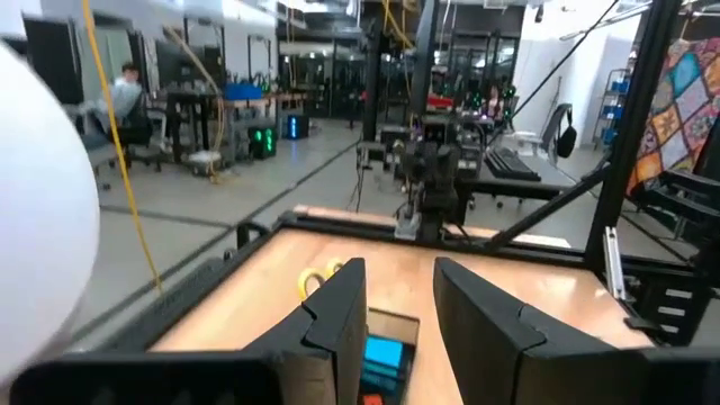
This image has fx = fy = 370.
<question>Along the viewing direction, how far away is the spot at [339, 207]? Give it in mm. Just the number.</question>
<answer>3518</answer>
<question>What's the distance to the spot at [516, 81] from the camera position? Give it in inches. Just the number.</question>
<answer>189.8</answer>
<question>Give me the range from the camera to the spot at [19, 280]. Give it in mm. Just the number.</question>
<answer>119</answer>
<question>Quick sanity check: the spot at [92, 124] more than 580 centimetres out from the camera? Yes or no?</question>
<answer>No.</answer>
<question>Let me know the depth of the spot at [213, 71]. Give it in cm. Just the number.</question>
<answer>459.1</answer>
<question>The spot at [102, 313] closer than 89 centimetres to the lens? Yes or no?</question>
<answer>No.</answer>
